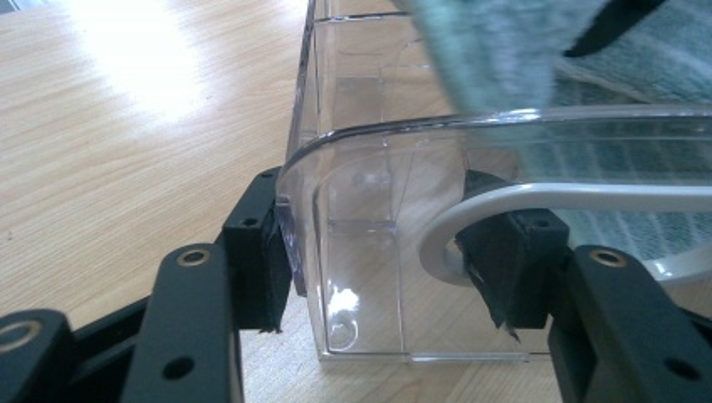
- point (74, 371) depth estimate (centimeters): 6.2
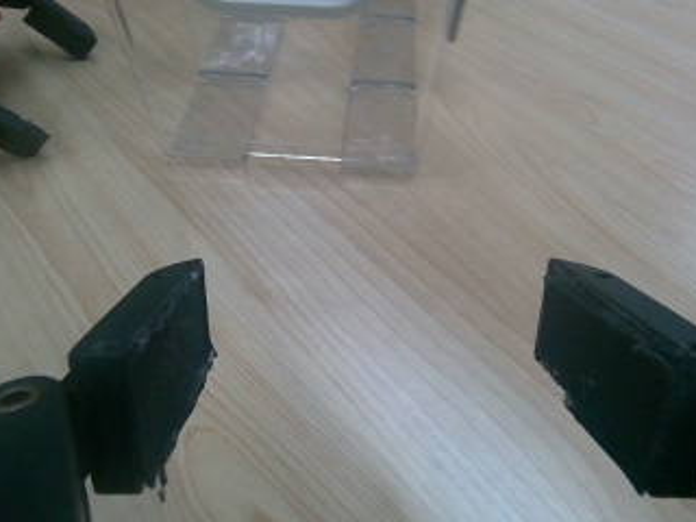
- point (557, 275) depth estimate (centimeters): 9.2
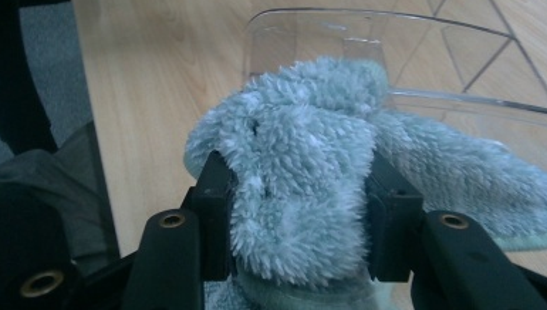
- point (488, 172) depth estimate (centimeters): 9.9
